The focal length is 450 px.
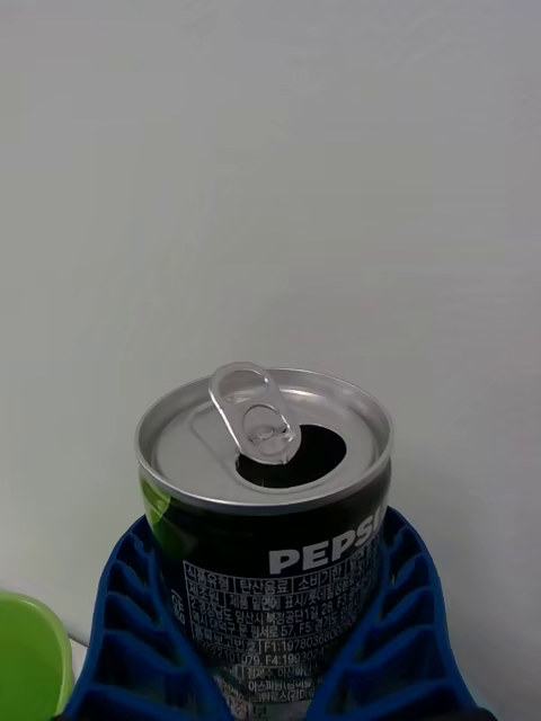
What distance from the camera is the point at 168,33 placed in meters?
0.19

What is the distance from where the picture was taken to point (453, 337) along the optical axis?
182 mm

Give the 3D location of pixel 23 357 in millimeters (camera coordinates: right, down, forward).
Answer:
(-179, -5, 325)

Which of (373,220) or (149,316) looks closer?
(373,220)

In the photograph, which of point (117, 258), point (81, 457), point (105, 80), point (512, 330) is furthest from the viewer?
point (81, 457)

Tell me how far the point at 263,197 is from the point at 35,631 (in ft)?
0.87

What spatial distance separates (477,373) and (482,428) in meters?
0.03

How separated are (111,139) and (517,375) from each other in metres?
0.22

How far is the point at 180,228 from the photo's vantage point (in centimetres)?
22.2

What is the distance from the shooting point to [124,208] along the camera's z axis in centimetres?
23.4

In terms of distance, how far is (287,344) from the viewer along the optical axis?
0.22m

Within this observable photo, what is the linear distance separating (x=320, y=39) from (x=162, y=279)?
5.18 inches

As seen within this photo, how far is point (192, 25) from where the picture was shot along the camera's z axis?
0.606ft

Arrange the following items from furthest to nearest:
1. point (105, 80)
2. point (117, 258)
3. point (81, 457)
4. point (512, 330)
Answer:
1. point (81, 457)
2. point (117, 258)
3. point (105, 80)
4. point (512, 330)

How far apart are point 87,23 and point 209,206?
0.10 meters

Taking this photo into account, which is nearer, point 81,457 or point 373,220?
point 373,220

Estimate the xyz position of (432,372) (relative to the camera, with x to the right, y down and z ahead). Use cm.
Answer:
(7.2, 0.4, 19.1)

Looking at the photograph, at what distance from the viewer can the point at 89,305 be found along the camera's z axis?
0.27 metres

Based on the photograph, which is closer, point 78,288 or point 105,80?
point 105,80

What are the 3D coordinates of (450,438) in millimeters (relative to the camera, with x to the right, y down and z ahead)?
(83, 34, 199)

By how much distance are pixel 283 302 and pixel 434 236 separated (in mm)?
73

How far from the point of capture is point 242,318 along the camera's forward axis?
0.741ft

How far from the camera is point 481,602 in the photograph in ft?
0.73
